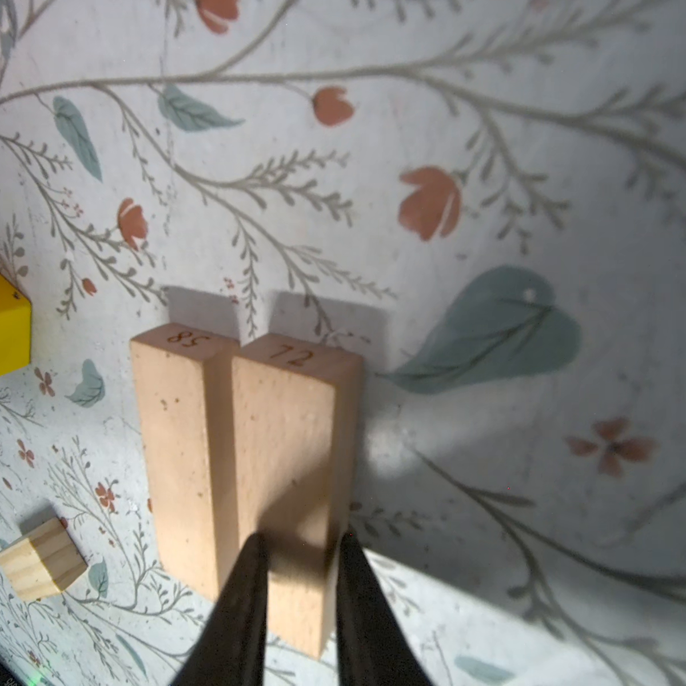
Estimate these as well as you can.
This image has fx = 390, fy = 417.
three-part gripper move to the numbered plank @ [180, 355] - Left by 2.7 centimetres, then up by 4.3 centimetres, then forward by 1.7 centimetres.
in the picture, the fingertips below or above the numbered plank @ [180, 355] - Below.
